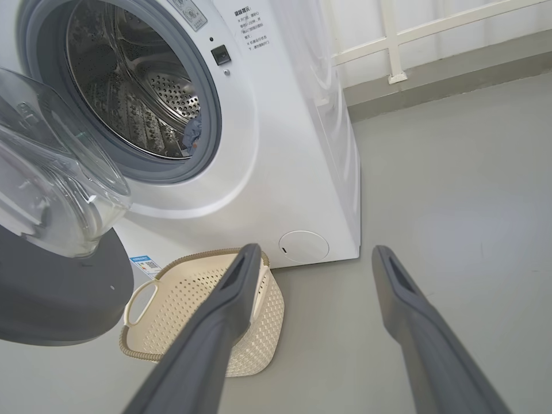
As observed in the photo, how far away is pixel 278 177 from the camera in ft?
1.569

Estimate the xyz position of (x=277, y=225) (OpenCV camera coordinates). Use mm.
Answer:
(5, 35, 552)

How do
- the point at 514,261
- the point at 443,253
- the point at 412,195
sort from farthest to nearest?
the point at 412,195
the point at 443,253
the point at 514,261

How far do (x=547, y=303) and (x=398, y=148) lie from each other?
0.587m

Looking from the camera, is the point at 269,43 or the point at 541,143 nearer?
the point at 269,43

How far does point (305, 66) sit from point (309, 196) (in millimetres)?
205

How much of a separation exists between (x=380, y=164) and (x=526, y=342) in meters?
0.578

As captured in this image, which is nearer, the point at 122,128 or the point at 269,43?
the point at 269,43

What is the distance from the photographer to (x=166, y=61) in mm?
708

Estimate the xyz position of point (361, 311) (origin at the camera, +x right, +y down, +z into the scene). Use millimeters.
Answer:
(156, 190, 499)

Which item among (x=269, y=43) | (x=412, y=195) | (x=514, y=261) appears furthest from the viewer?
(x=412, y=195)

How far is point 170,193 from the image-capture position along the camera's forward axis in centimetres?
58.1

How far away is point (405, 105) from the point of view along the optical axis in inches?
41.63

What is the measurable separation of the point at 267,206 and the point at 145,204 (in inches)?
10.36

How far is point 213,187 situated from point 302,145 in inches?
8.06

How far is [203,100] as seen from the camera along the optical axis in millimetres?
432

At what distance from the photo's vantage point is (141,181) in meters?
0.574

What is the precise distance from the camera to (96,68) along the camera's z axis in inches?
24.73

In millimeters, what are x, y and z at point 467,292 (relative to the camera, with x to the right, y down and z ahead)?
(319, 144, 439)

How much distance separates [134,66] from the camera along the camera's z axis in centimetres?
73.2

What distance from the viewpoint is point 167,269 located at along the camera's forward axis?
628 mm

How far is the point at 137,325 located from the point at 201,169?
316mm
